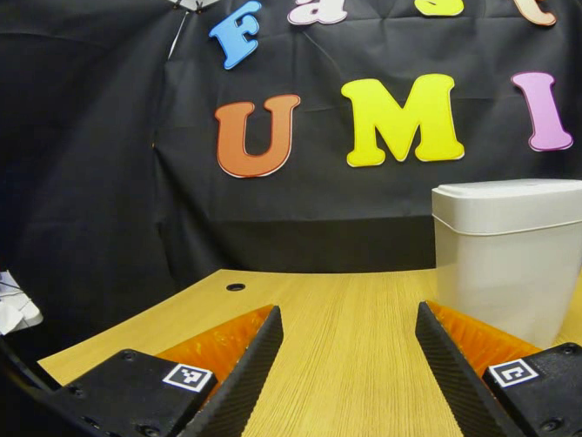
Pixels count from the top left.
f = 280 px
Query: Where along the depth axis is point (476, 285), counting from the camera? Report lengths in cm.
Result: 25.1 cm
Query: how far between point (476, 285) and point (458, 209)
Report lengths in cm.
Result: 10.3 cm
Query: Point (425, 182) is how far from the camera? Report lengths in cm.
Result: 69.4 cm
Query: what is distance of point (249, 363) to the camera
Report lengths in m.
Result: 0.100 m
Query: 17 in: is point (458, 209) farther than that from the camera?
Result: No
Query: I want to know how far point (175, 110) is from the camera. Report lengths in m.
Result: 0.880 m
